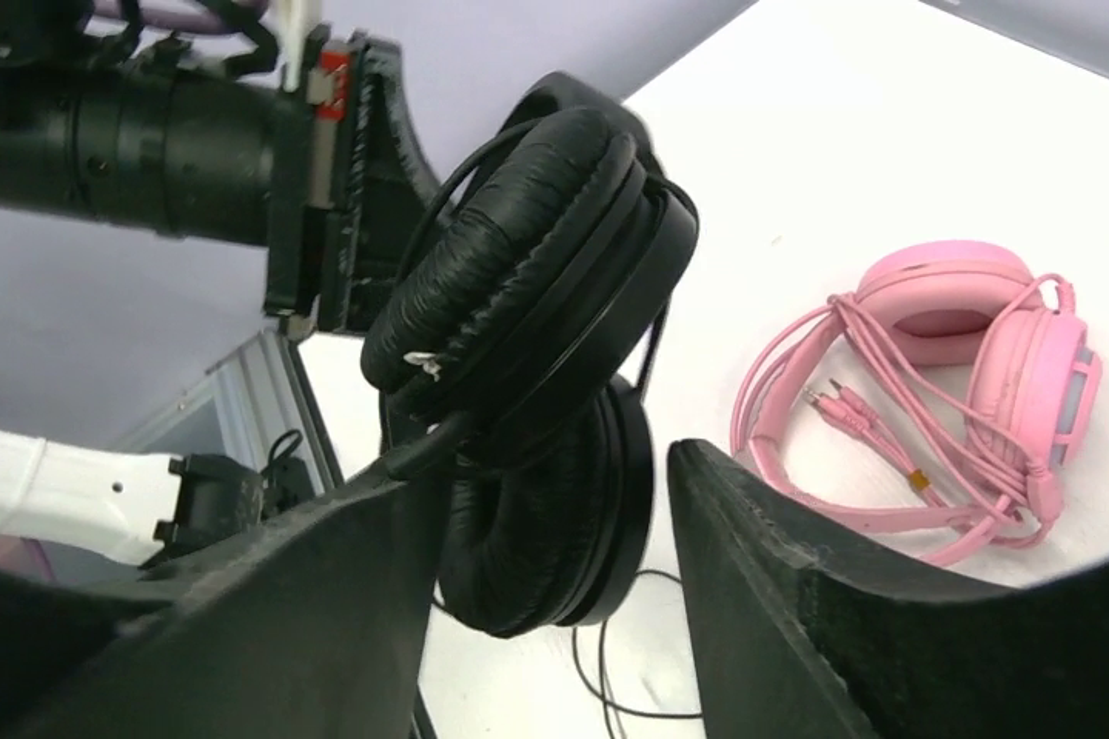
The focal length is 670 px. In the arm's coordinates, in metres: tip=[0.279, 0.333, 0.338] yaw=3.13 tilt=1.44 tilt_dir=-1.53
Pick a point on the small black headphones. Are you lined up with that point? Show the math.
Small black headphones: at (527, 304)
Spot straight below the gripper: (558, 447)
Offset right in the picture ≈ 0.008 m (measured parallel to the ground, though from here the point appears left of the landing spot)
Offset up in the picture ≈ 0.013 m
Picture right, in the arm's axes = (cos(yaw), sin(yaw)) = (cos(3.13), sin(3.13)) = (-1.000, 0.012)
Picture up, in the arm's axes = (-sin(yaw), cos(yaw)) = (-0.012, -1.000)
Move = offset right × picture right + offset up × picture up = 0.008 × (-1.000, 0.012) + 0.013 × (-0.012, -1.000) = (-0.008, -0.013) m
New position = tip + move = (0.279, 0.333) + (-0.008, -0.013) = (0.271, 0.320) m
Length of the move = √((-0.008)² + (-0.013)²) = 0.015 m
Lined up (within 0.02 m)? 0.015 < 0.02, so yes
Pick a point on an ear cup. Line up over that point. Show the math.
Ear cup: at (522, 227)
Spot straight below the gripper: (558, 447)
Offset right in the picture ≈ 0.011 m (measured parallel to the ground, though from here the point appears left of the landing spot)
Offset up in the picture ≈ 0.026 m
Picture right, in the arm's axes = (cos(yaw), sin(yaw)) = (cos(3.13), sin(3.13)) = (-1.000, 0.012)
Picture up, in the arm's axes = (-sin(yaw), cos(yaw)) = (-0.012, -1.000)
Move = offset right × picture right + offset up × picture up = 0.011 × (-1.000, 0.012) + 0.026 × (-0.012, -1.000) = (-0.011, -0.026) m
New position = tip + move = (0.279, 0.333) + (-0.011, -0.026) = (0.268, 0.307) m
Length of the move = √((-0.011)² + (-0.026)²) = 0.028 m
Lined up to begin with (within 0.02 m)? 0.028 ≥ 0.02, so no
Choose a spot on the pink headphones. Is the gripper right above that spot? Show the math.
Pink headphones: at (943, 307)
Spot straight below the gripper: (558, 447)
Offset right in the picture ≈ 0.143 m
Offset up in the picture ≈ 0.169 m
Picture right, in the arm's axes = (cos(yaw), sin(yaw)) = (cos(3.13), sin(3.13)) = (-1.000, 0.012)
Picture up, in the arm's axes = (-sin(yaw), cos(yaw)) = (-0.012, -1.000)
Move = offset right × picture right + offset up × picture up = 0.143 × (-1.000, 0.012) + 0.169 × (-0.012, -1.000) = (-0.145, -0.167) m
New position = tip + move = (0.279, 0.333) + (-0.145, -0.167) = (0.134, 0.166) m
Length of the move = √((-0.145)² + (-0.167)²) = 0.221 m
Lined up (within 0.02 m)? 0.221 ≥ 0.02, so no
